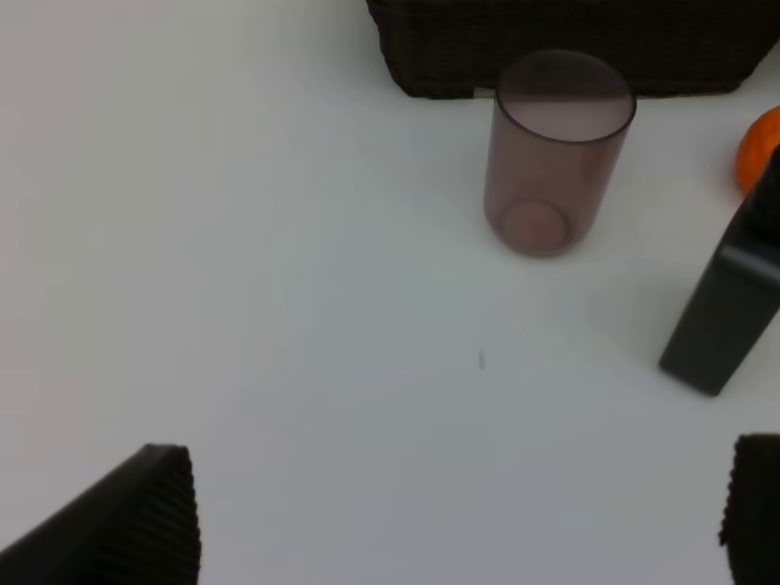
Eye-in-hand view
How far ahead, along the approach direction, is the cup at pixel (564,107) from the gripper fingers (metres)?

0.303 m

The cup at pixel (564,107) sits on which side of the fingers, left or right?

Right

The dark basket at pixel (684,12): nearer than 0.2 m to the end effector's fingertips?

No

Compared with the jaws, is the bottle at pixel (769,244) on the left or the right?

Right

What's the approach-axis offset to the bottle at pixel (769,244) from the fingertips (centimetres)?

21.1 cm

